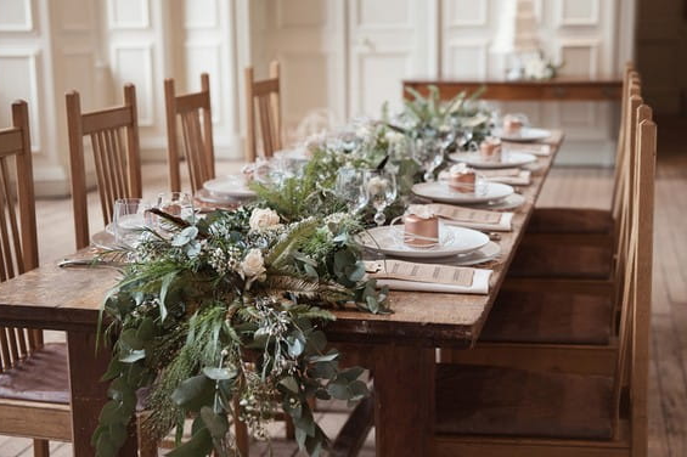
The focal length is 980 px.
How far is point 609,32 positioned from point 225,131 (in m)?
3.25

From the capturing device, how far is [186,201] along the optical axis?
2.09 metres

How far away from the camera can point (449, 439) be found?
1939 mm

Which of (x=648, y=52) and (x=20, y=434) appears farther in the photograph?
(x=648, y=52)

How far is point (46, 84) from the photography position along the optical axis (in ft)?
21.7

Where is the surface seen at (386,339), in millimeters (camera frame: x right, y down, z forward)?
(72, 189, 1673)

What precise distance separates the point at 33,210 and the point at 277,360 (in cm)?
106

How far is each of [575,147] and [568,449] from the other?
636 centimetres

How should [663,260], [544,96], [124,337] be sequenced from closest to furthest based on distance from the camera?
[124,337], [663,260], [544,96]

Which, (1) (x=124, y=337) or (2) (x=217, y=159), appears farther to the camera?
(2) (x=217, y=159)

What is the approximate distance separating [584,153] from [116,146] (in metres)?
5.73

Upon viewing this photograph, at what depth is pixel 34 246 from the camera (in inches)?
93.6

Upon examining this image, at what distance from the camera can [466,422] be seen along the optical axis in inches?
77.1

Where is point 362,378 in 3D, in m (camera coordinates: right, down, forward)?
(0.07, 0.51, 3.37)

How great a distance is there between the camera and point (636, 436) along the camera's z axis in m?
1.90

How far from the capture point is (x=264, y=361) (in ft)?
5.18

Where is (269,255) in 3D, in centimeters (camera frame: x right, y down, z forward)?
(-13, 5, 174)

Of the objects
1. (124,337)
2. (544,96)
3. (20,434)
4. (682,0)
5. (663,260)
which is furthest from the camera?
(682,0)

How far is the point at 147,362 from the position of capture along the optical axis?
164 centimetres

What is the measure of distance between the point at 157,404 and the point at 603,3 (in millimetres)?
6947

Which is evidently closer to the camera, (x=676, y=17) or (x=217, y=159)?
(x=217, y=159)

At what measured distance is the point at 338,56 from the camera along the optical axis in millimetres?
8352

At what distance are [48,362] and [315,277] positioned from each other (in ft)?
2.90
